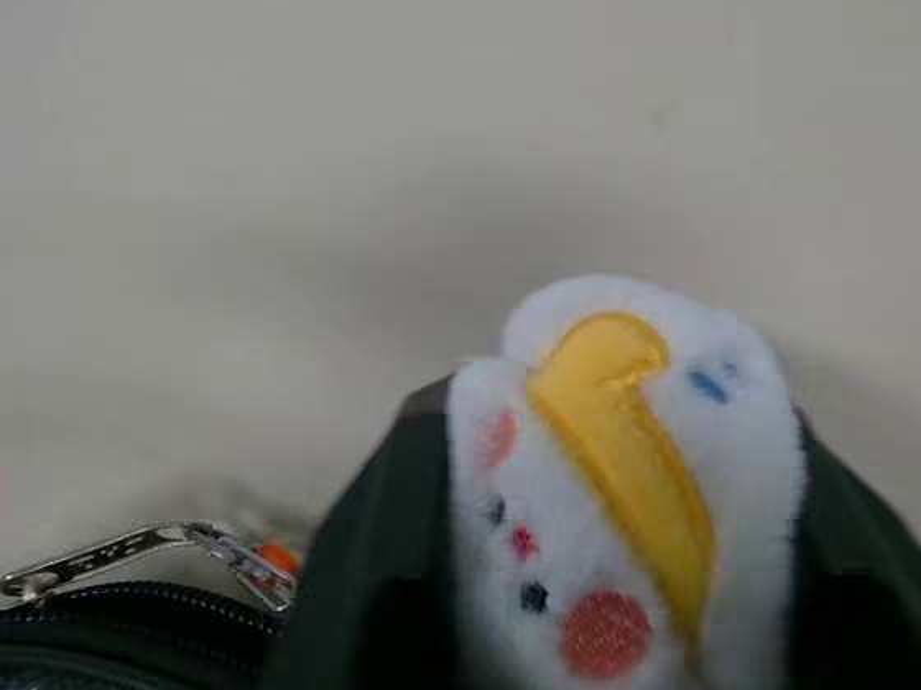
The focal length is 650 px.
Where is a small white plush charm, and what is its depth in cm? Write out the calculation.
Pixel: (617, 485)
Opposite edges: (451, 501), (800, 501)
Apparent size = 800 - 451 = 349 px
True size ≈ 3.6 cm
Distance from the camera = focal length × true size / apparent size = 650 × 3.6 / 349 = 6.7 cm
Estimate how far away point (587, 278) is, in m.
0.09
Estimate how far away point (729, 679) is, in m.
0.06
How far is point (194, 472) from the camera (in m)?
0.13
